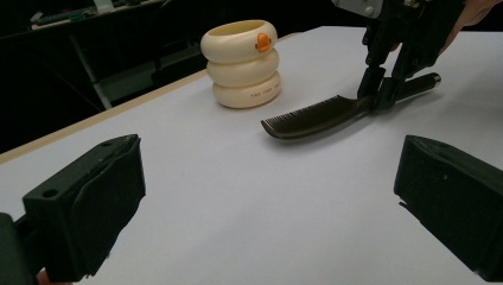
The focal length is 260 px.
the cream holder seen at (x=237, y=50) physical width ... 9.5cm.
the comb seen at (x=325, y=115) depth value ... 28.4cm.
